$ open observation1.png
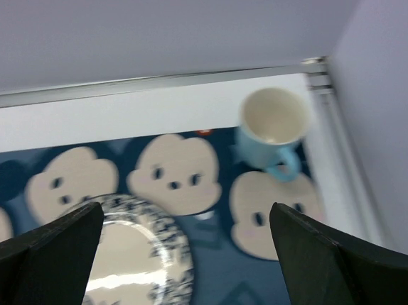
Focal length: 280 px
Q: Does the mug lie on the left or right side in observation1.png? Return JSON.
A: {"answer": "right"}
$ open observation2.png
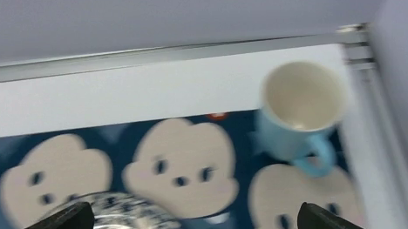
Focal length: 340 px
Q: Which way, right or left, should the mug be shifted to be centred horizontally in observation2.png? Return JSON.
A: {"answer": "left"}
